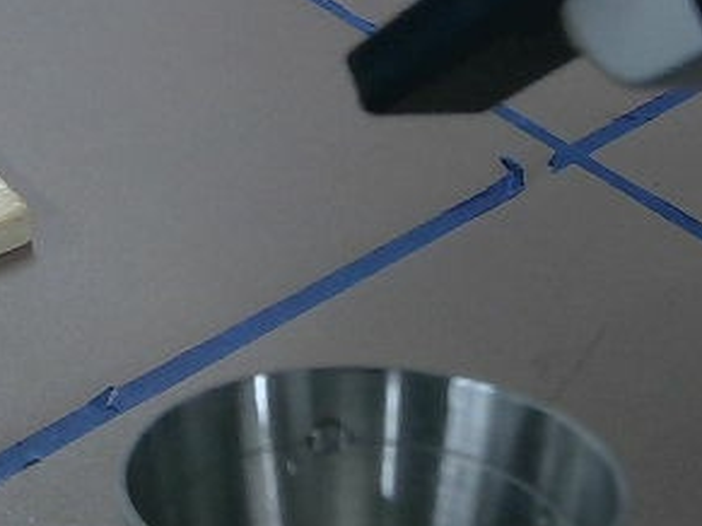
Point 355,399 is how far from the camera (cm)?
about 11.8 cm
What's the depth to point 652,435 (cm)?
about 40.3 cm
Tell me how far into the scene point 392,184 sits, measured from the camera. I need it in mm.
about 493 mm
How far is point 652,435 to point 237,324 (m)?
about 0.151 m
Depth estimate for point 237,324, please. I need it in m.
about 0.413 m
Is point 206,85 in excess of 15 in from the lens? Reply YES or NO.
YES
